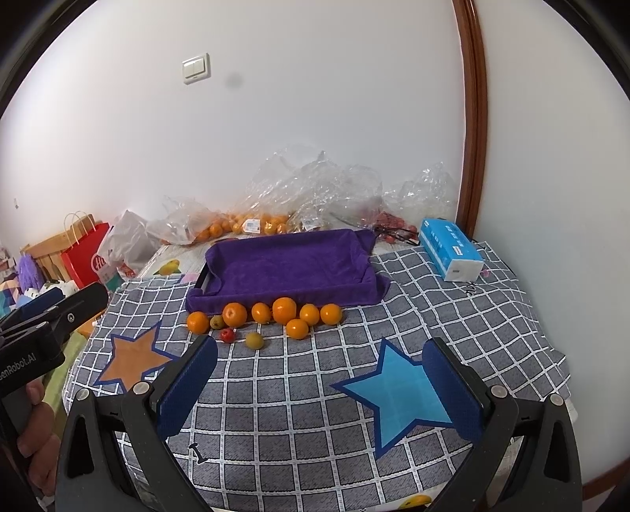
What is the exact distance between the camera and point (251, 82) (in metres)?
0.50

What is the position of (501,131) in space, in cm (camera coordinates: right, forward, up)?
(48.3, 43.0, 36.4)

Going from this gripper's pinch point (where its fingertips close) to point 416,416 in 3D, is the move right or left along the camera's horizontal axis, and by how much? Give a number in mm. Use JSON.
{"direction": "right", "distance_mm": 116}

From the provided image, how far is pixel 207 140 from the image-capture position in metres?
0.59

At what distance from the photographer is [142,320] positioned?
1.275 feet

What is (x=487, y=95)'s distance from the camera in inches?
16.87

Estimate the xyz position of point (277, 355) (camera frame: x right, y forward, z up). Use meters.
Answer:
(-0.061, 0.333, -0.126)

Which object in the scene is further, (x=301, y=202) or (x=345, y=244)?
(x=301, y=202)

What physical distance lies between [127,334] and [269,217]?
45.6cm

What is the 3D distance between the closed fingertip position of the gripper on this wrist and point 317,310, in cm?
24.8

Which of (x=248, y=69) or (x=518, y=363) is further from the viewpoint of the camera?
(x=248, y=69)

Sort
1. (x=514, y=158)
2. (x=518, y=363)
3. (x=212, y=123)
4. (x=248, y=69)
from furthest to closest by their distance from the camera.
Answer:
(x=212, y=123) > (x=248, y=69) > (x=514, y=158) > (x=518, y=363)

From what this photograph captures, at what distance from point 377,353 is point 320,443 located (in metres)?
0.15

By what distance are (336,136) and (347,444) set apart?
2.204 feet

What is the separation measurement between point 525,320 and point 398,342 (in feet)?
0.84

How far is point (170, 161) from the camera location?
60.9cm

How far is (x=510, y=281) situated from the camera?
1.381 ft

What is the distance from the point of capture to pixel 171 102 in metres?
0.50

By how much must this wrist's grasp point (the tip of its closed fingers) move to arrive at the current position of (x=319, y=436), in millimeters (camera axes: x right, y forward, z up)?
(-2, 102, -156)

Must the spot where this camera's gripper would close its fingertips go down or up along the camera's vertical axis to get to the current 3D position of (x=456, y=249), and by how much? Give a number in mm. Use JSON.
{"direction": "up", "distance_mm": 72}

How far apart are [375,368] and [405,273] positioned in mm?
228

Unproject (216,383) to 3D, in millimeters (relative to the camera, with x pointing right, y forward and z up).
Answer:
(-142, 286, -158)

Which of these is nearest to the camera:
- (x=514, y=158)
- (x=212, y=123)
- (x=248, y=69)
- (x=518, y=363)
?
(x=518, y=363)

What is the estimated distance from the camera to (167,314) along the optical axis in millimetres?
407

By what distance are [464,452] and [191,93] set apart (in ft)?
3.15

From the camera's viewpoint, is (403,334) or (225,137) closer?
(403,334)

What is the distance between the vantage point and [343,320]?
379 mm
